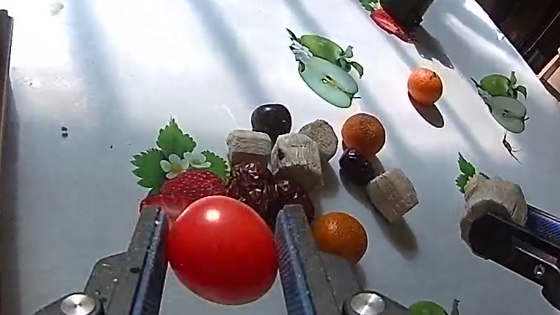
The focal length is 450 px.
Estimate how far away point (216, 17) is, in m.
0.375
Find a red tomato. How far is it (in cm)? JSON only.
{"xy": [222, 255], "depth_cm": 10.8}
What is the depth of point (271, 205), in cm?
23.8
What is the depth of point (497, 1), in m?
1.358
